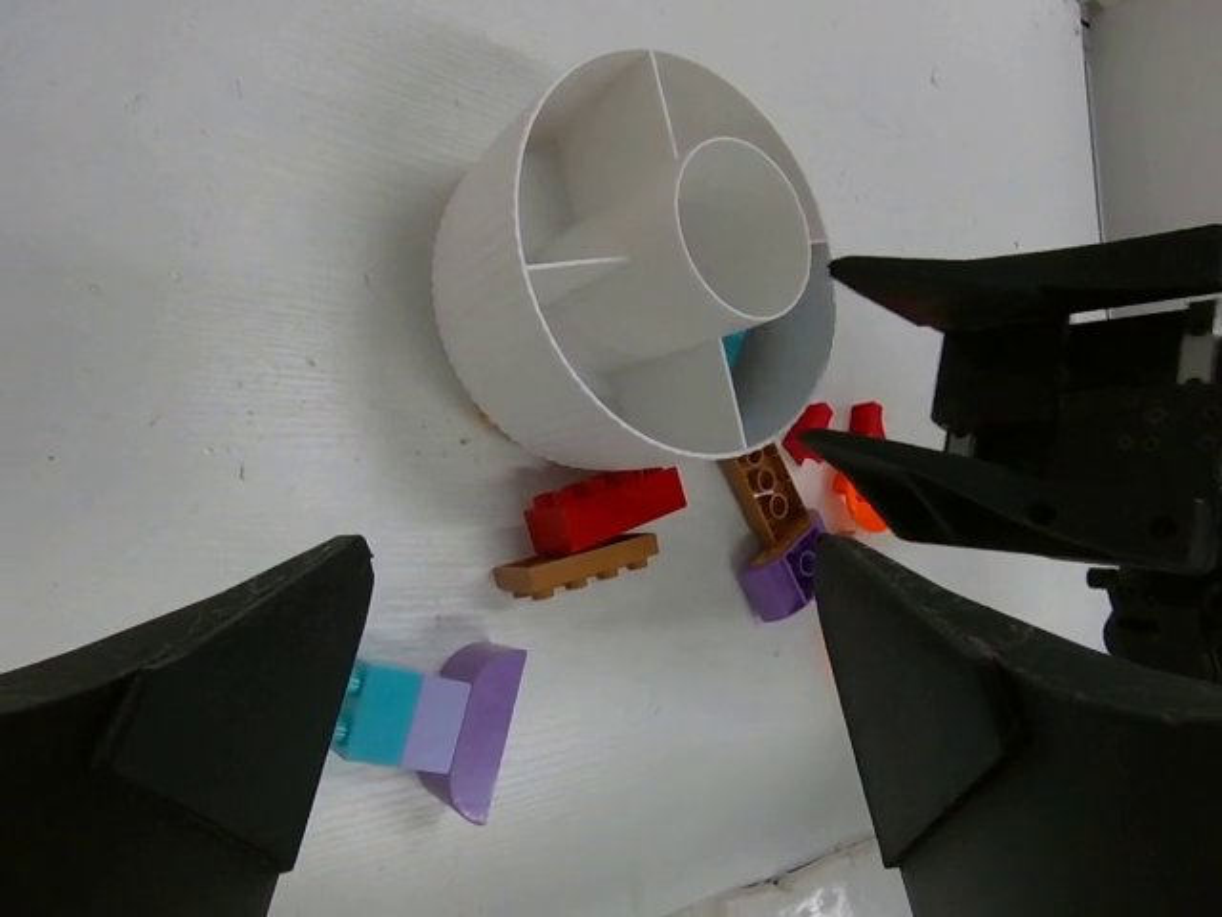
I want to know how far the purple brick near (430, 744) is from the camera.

Maybe 25.9 cm.

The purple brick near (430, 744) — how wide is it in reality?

I'd estimate 1.7 cm.

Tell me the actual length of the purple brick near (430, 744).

Best guess, 3.2 cm.

